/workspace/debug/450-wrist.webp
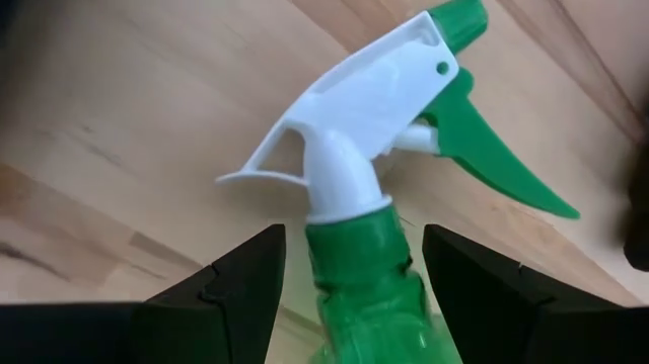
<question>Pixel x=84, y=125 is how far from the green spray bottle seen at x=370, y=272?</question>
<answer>I'd say 98 millimeters.</answer>
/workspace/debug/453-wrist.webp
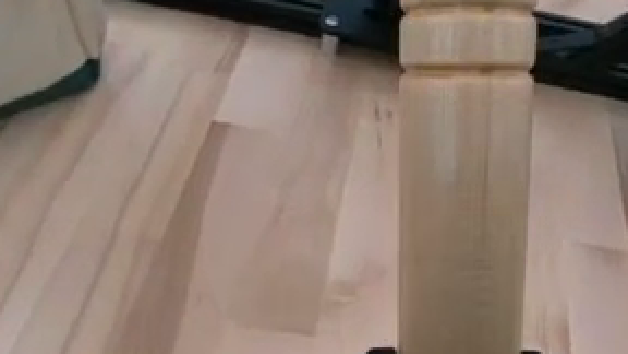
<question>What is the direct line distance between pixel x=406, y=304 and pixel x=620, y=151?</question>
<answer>~457 millimeters</answer>
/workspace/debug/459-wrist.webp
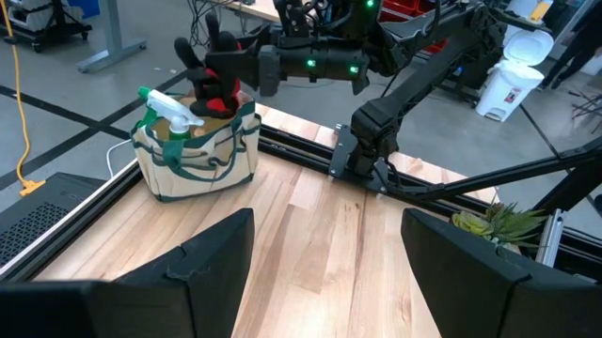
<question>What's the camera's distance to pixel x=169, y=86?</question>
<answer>Around 2389 millimeters.</answer>
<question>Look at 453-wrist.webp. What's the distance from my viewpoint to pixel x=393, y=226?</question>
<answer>The depth is 423 millimeters.</answer>
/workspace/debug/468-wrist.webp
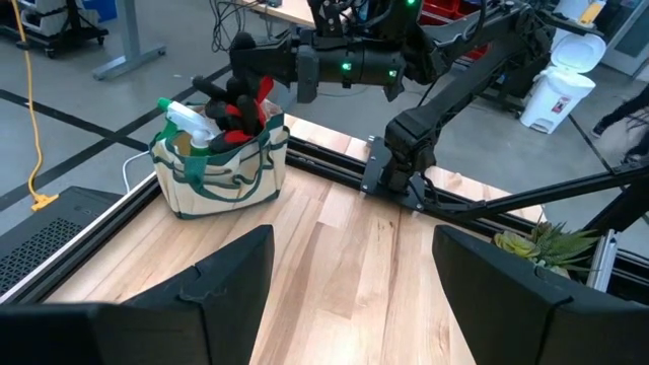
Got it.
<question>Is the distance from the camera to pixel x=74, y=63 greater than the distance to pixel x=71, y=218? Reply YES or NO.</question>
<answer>YES.</answer>
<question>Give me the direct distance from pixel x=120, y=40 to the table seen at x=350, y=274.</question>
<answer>Looks like 3255 millimeters.</answer>
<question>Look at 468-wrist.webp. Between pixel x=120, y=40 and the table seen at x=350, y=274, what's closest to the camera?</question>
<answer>Should be the table seen at x=350, y=274.</answer>
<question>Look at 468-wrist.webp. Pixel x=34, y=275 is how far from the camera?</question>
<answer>I'd estimate 372 millimeters.</answer>
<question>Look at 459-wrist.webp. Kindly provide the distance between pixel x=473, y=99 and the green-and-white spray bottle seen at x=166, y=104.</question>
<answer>About 3987 millimeters.</answer>
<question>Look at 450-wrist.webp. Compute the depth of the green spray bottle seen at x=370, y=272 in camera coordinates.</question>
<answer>Depth: 90 millimeters.</answer>
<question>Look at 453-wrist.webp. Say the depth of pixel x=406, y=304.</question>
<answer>Around 94 millimeters.</answer>
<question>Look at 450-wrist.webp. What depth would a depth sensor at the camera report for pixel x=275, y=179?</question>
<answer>117 millimeters.</answer>
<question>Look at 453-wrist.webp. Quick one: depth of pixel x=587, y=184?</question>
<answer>About 468 millimeters from the camera.</answer>
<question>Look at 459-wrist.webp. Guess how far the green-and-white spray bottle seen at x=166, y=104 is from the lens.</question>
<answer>Maybe 415 millimeters.</answer>
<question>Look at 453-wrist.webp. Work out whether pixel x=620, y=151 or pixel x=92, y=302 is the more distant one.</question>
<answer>Pixel x=620, y=151 is further away.</answer>
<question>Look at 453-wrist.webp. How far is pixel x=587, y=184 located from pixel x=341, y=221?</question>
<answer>It comes to 178 millimeters.</answer>
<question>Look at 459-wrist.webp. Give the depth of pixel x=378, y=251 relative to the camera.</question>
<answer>527 millimeters or so.</answer>
